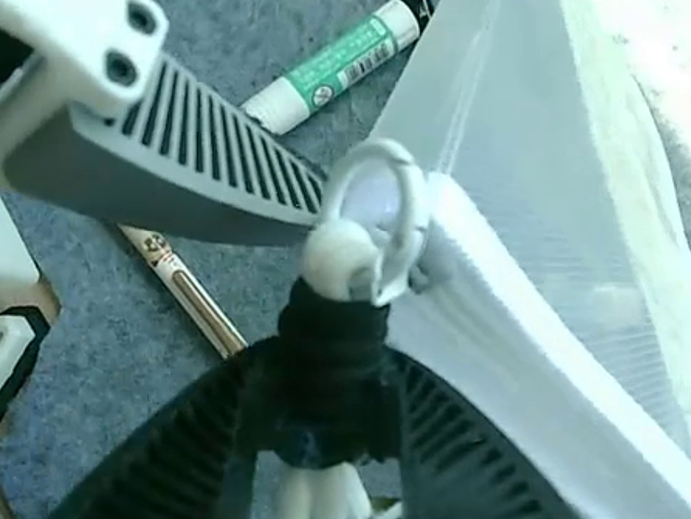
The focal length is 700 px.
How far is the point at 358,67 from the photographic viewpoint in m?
0.300

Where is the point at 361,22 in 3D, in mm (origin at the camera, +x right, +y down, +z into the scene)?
(7, -103, 300)

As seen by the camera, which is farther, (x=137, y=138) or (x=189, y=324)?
(x=189, y=324)

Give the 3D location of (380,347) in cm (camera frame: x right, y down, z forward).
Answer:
(0.6, 1.5, 11.7)

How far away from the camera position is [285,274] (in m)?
0.285

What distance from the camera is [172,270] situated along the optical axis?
0.281 meters

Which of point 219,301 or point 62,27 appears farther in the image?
point 219,301

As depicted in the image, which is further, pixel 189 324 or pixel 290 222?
pixel 189 324

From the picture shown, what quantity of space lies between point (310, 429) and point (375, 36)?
22.2cm

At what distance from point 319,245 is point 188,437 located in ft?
0.113

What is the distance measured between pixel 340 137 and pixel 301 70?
0.106ft

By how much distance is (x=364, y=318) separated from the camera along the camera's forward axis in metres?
0.113

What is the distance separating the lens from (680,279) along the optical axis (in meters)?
0.290

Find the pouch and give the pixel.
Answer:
(547, 202)

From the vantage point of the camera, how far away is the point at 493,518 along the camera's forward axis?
0.086m

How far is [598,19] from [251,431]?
0.272m

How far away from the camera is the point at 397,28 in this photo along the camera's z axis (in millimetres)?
302

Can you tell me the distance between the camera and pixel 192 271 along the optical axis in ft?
0.934
